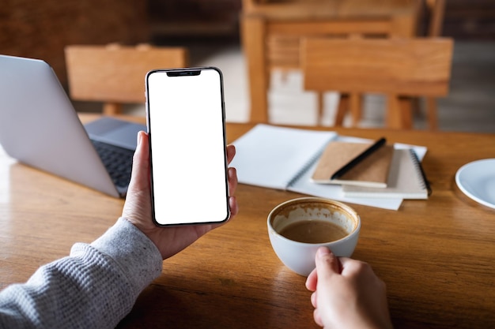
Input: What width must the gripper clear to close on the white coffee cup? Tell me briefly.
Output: Maybe 10.5 centimetres.
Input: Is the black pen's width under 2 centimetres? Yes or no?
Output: yes
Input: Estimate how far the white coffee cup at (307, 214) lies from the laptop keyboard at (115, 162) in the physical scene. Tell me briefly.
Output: Approximately 35.0 centimetres.
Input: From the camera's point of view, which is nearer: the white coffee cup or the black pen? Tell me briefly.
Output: The white coffee cup is closer.
